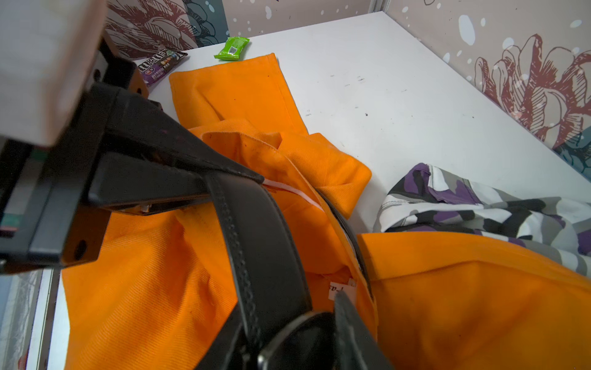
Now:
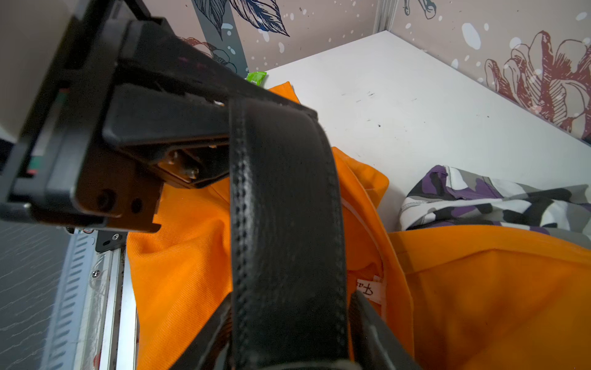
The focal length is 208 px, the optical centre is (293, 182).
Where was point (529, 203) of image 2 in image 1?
[509, 214]
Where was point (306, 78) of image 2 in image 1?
[294, 51]
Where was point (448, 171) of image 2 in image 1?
[431, 170]
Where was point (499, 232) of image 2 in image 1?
[481, 242]
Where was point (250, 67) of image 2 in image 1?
[231, 31]
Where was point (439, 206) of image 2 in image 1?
[422, 208]
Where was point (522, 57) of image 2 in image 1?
[512, 60]
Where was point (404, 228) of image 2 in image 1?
[384, 228]
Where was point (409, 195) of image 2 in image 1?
[391, 193]
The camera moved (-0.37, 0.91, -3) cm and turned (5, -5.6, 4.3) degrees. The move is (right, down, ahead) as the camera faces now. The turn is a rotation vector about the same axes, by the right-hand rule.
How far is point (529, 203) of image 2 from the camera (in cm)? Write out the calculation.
In image 1: (509, 214)
Lens distortion: small
Corrected for the turn = (509, 214) rotated by (-5, 5.6, -4.3) degrees = (563, 218)
Parallax in x = 563 - 529 = 34 px
Pixels from centre = 563 - 293 = 270 px
Depth = (focal length · move right - pixels from centre · move ahead) / parallax = (208 · (-0.37) - 270 · (-3)) / 34 = (-76.96 - (-810)) / 34 = 733.04 / 34 = 21.6 cm
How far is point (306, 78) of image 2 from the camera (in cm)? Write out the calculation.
In image 1: (294, 51)
Lens distortion: small, but non-square pixels can throw off triangulation
Depth by eye ≈ 53.6 cm
